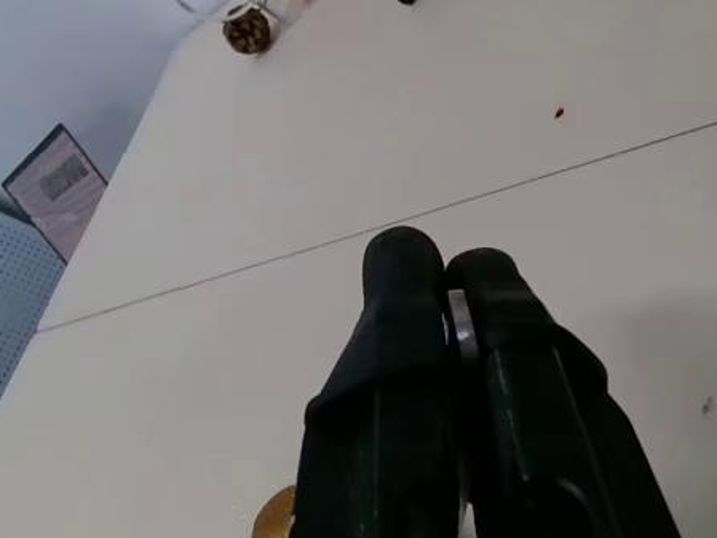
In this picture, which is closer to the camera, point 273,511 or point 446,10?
point 273,511

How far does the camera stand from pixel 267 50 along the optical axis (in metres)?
0.497

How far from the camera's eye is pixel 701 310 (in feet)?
0.453

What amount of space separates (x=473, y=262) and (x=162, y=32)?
791 mm

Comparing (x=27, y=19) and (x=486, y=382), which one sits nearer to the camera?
(x=486, y=382)

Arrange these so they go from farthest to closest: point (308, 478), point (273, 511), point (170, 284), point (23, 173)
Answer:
1. point (23, 173)
2. point (170, 284)
3. point (273, 511)
4. point (308, 478)

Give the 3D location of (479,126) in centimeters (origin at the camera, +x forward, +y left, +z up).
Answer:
(23.4, -4.6, 5.4)

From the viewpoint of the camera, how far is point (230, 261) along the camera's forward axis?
350 mm

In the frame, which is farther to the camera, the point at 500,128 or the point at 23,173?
the point at 23,173

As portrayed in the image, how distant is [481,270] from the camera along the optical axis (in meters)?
0.087

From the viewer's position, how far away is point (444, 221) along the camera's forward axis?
22.4cm

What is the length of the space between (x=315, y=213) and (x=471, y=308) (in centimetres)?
22.9

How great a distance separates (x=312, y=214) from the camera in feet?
0.997

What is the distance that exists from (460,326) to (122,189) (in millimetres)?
627

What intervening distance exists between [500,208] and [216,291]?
18.9cm

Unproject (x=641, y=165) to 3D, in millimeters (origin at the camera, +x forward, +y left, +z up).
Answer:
(170, -78, 29)

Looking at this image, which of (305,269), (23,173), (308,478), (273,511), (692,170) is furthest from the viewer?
(23,173)

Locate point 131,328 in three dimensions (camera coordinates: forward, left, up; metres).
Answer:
(0.418, 0.147, -0.038)

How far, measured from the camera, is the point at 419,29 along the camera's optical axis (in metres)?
0.313

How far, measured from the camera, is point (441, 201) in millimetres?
230

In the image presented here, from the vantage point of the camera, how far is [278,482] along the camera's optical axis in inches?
8.88

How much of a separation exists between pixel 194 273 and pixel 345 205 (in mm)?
138

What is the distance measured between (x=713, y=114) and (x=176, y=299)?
1.001 feet
